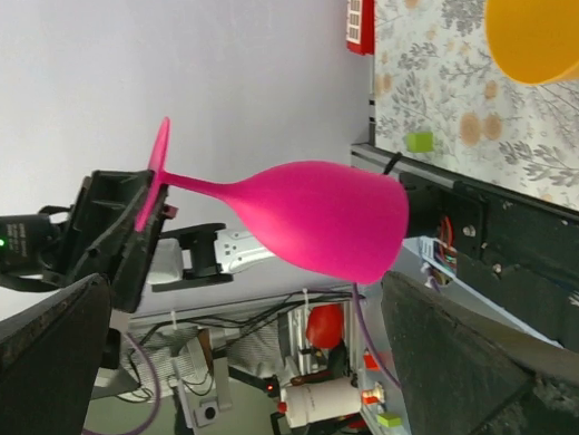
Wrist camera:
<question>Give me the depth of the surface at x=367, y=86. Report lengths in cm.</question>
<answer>90 centimeters.</answer>
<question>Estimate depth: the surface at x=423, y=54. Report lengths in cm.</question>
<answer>The surface at x=423, y=54 sits about 65 centimeters away.</answer>
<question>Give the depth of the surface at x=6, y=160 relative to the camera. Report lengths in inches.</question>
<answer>Around 31 inches.</answer>
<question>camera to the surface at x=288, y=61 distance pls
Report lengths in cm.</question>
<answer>The depth is 85 centimeters.</answer>
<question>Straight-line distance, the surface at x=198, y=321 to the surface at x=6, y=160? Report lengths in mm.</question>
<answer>About 457 millimeters, straight-line.</answer>
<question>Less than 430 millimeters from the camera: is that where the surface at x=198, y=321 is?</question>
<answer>No.</answer>
